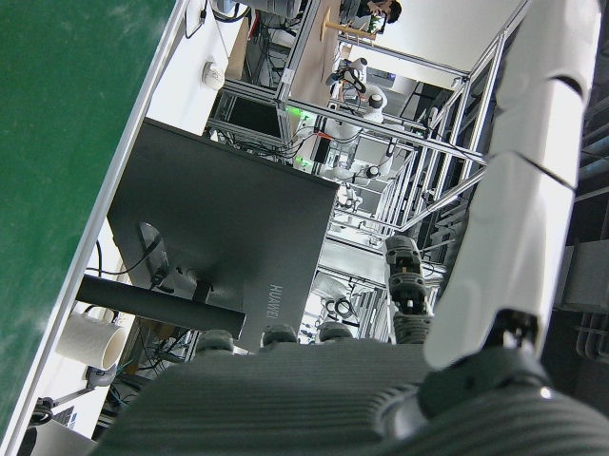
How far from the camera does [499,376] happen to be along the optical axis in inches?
2.78

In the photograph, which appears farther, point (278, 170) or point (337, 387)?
point (278, 170)

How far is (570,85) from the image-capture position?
86mm

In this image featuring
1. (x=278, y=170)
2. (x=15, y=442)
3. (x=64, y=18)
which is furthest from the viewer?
(x=278, y=170)

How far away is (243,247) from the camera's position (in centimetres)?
59.0

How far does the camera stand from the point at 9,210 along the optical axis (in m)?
0.199

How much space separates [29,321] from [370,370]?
0.707ft

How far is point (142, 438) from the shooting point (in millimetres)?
80

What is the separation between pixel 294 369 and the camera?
9.3cm

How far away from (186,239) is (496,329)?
57.6cm

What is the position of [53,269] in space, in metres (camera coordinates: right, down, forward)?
(-0.137, 0.021, 0.240)

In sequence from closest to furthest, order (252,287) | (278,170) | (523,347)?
(523,347)
(278,170)
(252,287)

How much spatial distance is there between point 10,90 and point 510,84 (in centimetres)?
19.1

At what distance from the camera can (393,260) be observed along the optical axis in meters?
0.226

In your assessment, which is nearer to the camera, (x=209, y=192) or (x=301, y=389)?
(x=301, y=389)

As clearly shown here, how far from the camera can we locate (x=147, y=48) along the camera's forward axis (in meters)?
0.260

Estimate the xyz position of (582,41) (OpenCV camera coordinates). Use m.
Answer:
(0.055, -0.038, 0.087)

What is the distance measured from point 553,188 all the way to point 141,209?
58.6 centimetres

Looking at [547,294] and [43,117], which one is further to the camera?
[43,117]

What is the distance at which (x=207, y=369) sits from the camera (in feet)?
0.313

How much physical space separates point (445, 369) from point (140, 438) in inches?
2.26

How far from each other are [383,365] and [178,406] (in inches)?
1.67

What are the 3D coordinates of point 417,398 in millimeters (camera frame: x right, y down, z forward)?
(20, 31, 81)
